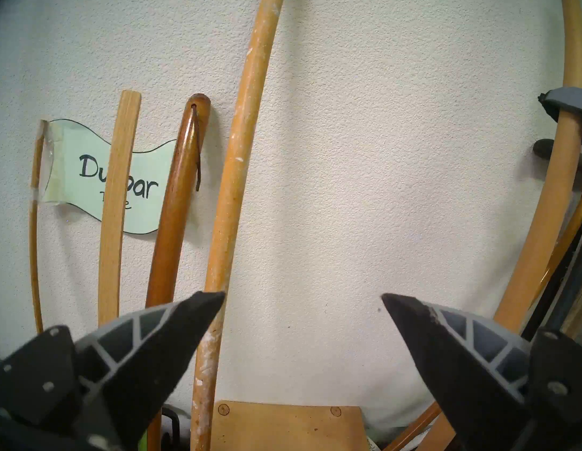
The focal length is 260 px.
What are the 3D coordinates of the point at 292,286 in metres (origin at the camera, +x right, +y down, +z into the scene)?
(0.003, 0.108, 0.459)

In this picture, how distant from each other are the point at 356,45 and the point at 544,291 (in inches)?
25.09

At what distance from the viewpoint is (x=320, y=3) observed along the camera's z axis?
300mm

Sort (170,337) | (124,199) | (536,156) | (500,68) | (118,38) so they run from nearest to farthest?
(170,337)
(124,199)
(118,38)
(500,68)
(536,156)

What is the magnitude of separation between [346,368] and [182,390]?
38.5 cm

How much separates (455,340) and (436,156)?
38.8 cm

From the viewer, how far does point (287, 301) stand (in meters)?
0.471

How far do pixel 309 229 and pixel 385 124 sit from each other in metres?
0.195

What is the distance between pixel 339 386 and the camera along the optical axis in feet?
1.892

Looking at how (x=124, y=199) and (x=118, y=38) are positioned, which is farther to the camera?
(x=118, y=38)

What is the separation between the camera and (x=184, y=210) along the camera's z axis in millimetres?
308

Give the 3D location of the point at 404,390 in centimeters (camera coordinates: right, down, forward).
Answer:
(28.9, 42.4, 60.5)

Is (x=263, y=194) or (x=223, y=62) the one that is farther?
(x=263, y=194)

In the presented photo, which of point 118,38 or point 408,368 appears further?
point 408,368

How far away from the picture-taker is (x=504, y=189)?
0.409m

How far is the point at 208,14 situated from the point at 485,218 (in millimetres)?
541

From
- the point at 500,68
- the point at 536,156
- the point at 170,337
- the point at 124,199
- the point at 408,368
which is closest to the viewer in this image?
the point at 170,337

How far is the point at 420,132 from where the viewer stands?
36.9 centimetres

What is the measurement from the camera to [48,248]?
1.342ft

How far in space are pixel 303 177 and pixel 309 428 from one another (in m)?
0.567

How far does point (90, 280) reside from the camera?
0.437m

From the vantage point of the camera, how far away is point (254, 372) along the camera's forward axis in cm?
54.1

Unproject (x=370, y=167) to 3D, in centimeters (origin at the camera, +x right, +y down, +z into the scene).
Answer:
(12.0, -8.9, 38.5)
